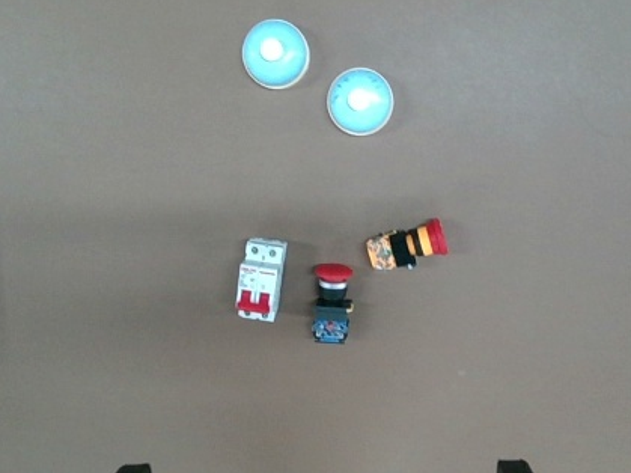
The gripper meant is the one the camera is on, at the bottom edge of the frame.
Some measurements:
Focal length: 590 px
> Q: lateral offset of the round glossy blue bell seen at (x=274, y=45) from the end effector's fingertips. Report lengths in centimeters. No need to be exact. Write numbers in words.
Left by seven centimetres.
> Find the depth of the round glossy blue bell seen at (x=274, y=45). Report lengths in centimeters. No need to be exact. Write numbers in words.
Fifty-three centimetres.
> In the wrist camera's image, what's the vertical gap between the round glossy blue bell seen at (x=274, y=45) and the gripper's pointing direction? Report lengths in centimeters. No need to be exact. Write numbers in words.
Up by twenty-one centimetres.
